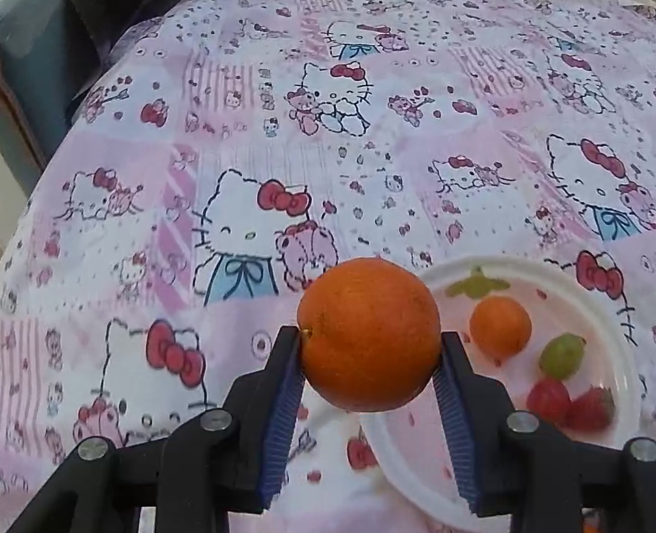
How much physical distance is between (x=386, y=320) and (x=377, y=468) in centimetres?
16.8

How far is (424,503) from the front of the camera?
0.20 metres

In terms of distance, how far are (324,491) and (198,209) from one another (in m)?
0.23

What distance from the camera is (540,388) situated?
24.2cm

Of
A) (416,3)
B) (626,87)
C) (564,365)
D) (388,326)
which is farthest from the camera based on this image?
(416,3)

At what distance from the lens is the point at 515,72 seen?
1.463 ft

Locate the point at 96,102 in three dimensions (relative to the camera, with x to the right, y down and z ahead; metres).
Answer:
(-0.226, -0.150, 0.339)

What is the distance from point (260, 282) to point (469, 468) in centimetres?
23.1

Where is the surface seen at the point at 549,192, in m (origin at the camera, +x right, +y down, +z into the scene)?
(0.199, -0.065, 0.339)

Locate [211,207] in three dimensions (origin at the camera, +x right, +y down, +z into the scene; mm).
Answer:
(-96, -47, 337)

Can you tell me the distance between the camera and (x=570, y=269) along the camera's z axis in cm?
29.7

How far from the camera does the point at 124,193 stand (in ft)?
1.05

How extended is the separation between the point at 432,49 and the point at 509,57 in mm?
105

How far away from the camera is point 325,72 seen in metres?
0.46

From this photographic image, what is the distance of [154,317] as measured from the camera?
0.870 ft

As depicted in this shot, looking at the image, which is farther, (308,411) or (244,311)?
(244,311)

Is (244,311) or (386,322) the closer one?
(386,322)

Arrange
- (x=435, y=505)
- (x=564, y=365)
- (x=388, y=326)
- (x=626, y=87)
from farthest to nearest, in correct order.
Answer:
(x=626, y=87), (x=564, y=365), (x=435, y=505), (x=388, y=326)

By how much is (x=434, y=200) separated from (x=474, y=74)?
0.22m

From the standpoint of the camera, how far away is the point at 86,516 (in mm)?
54

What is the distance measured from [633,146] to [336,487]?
1.497 ft

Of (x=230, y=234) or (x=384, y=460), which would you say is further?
(x=230, y=234)

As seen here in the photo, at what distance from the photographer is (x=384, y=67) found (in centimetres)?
45.9
